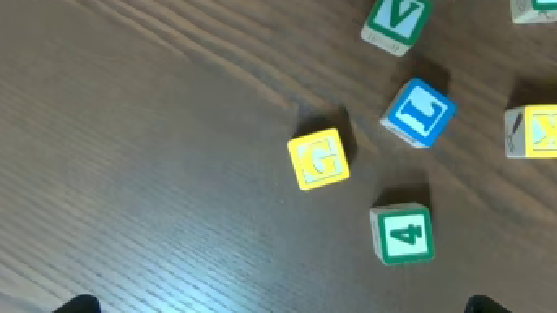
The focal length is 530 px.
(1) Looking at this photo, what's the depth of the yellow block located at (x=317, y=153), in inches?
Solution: About 12.0 in.
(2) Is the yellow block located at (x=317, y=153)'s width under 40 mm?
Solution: Yes.
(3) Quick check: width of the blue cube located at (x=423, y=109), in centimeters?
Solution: About 3.3 cm.
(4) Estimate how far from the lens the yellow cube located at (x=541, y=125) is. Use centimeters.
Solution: About 30.2 cm.
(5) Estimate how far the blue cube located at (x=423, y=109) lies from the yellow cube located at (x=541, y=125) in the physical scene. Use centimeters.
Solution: About 6.9 cm.
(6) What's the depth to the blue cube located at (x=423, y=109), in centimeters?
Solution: About 30.5 cm.
